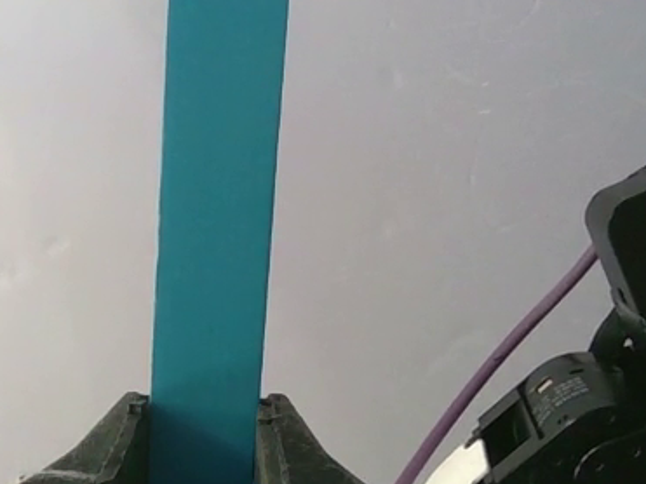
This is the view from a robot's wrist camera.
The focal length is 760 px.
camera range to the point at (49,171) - 24.5 inches.
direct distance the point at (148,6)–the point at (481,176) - 11.1 inches.
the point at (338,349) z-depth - 24.7 inches.
